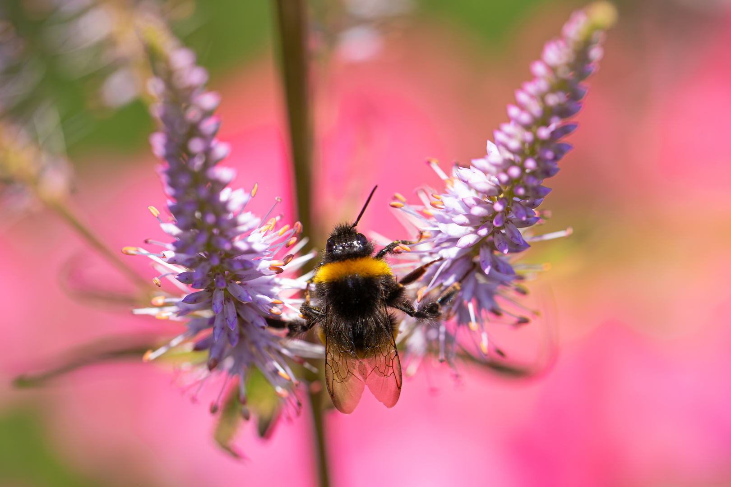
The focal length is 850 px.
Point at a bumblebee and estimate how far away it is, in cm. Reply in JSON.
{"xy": [362, 315], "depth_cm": 6.1}
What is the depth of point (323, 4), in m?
0.078
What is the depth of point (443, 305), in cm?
5.6
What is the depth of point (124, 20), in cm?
7.9
